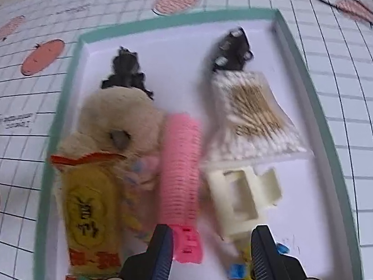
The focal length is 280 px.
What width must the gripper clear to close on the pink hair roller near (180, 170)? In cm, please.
Looks like 2.9 cm.
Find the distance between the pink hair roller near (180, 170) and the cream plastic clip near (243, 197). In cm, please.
Roughly 4.7 cm in a straight line.
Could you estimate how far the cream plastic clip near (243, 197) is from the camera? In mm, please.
About 188 mm.
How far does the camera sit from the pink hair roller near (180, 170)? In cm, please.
I'd say 19.3 cm.
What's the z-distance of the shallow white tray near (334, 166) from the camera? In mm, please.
The shallow white tray near (334, 166) sits about 198 mm away.
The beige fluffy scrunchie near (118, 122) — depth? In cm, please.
Roughly 20.2 cm.
